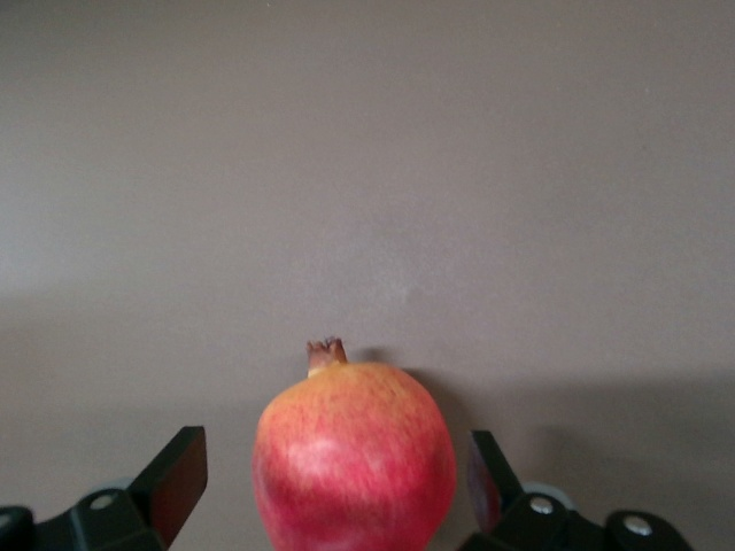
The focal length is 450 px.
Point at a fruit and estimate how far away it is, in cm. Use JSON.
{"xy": [356, 464], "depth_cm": 13.5}
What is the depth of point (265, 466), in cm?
14.5
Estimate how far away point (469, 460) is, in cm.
14.5
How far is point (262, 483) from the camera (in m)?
0.146
